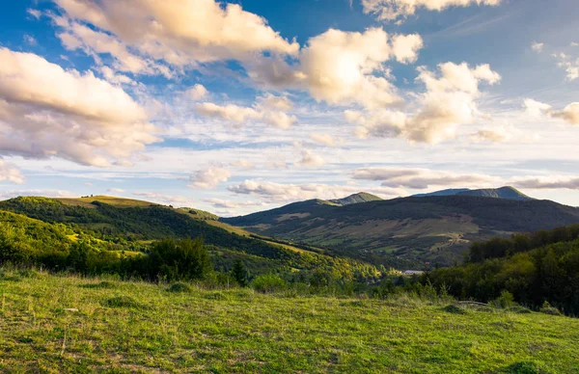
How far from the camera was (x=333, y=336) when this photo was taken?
12102 millimetres

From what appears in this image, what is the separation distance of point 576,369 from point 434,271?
59358 millimetres

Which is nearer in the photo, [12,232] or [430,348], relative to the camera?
[430,348]

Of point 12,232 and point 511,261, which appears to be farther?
point 511,261

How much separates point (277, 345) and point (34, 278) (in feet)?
58.8

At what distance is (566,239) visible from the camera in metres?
68.3

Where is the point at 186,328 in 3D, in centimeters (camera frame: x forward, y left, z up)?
(1167, 377, -519)

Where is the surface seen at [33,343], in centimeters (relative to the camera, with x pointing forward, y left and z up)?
(884, 712, -436)

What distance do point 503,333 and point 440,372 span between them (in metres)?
7.76

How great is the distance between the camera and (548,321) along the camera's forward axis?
18.5 meters

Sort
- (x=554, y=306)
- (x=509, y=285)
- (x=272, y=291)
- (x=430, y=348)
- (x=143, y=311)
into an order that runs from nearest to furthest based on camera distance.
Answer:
(x=430, y=348), (x=143, y=311), (x=272, y=291), (x=554, y=306), (x=509, y=285)

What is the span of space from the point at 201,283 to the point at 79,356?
16.1 m

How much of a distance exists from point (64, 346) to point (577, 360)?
53.8ft

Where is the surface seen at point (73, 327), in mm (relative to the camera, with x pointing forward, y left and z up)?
(10570, 7167, -4666)

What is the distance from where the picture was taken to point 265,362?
29.5 ft

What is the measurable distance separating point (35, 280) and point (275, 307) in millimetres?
14578

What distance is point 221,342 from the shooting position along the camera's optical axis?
10.4 m

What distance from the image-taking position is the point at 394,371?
354 inches

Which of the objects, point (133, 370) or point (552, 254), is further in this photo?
point (552, 254)

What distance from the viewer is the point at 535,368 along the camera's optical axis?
9.66m

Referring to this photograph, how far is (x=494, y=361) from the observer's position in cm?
1048

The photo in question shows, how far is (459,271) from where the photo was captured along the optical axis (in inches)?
2213

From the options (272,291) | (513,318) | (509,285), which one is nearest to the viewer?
(513,318)
